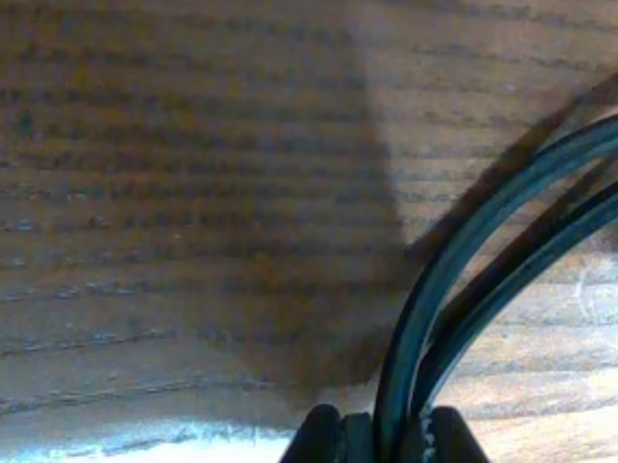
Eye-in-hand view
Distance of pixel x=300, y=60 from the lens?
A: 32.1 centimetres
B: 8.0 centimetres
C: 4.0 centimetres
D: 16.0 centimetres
B
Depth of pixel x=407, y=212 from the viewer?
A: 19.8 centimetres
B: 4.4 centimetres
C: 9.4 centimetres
C
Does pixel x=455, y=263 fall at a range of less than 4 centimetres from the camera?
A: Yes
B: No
B
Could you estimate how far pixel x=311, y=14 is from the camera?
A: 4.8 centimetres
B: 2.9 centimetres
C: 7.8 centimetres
C
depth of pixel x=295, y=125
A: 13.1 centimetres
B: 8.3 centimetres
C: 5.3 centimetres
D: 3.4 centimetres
B
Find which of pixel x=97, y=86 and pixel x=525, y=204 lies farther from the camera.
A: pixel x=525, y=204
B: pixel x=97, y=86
A
